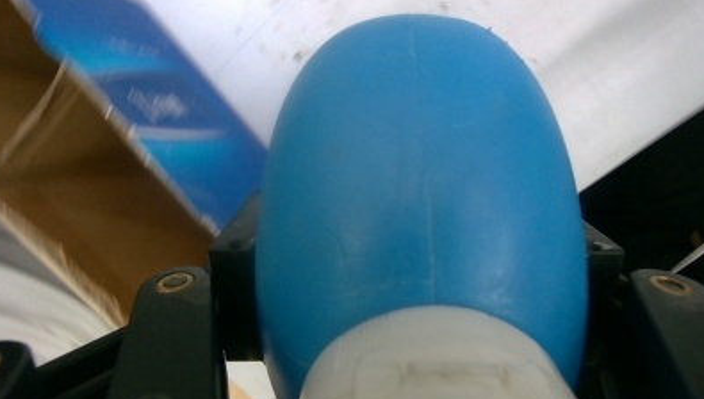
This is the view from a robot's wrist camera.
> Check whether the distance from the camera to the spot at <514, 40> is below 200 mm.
no
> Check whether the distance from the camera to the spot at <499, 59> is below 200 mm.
yes
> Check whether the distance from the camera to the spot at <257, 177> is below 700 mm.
yes
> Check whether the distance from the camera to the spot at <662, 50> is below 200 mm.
no
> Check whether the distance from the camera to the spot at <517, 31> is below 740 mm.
yes
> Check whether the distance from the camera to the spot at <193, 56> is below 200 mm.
no
